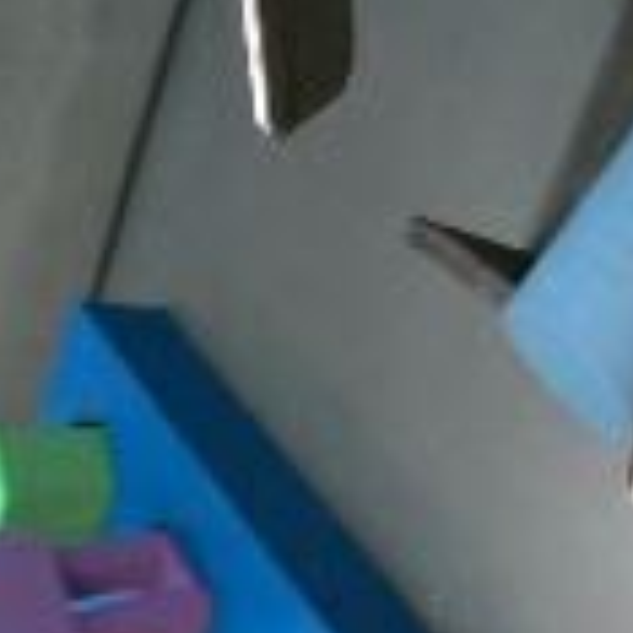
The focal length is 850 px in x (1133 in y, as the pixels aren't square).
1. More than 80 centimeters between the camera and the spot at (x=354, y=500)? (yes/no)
No.
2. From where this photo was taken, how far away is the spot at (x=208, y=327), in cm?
41.0 centimeters.
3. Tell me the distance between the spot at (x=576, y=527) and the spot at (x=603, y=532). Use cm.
1.0 centimeters.
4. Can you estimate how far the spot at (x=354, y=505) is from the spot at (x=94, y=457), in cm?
11.2 centimeters.
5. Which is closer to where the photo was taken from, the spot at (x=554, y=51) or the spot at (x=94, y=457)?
The spot at (x=554, y=51).
